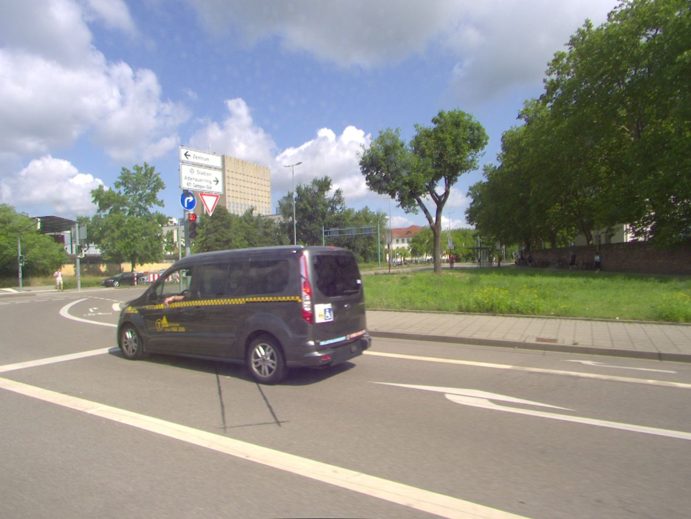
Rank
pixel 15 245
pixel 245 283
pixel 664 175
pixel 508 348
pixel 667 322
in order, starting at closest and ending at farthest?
1. pixel 245 283
2. pixel 508 348
3. pixel 667 322
4. pixel 664 175
5. pixel 15 245

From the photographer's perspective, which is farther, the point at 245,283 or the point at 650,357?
the point at 650,357

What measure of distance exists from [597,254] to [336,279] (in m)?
37.1

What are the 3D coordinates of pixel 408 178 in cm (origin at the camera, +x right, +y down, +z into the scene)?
(389, -478, 2670)

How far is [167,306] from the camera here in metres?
6.62

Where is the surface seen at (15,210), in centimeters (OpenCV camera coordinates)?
(-3537, -506, 4343)

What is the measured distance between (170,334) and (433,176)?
23.3m

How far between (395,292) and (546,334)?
7.85 m

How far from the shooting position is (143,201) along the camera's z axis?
2221 inches

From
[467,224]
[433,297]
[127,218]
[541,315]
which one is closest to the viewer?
[541,315]

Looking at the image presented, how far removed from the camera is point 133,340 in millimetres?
7071

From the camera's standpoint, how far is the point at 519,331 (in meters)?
9.17

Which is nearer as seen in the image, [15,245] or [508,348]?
[508,348]

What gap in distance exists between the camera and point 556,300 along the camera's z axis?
42.5 feet

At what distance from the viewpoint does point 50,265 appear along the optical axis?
49087mm

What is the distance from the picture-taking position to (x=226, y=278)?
5976 mm

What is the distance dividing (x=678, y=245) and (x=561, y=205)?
41.6ft

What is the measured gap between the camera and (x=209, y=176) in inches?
562

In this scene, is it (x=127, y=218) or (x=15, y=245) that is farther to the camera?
(x=127, y=218)

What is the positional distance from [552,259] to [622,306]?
43.3 m

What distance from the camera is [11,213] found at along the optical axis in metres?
39.5

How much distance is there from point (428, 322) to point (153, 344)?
6.31 m

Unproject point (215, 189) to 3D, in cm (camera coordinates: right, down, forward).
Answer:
(-452, -233, 1447)
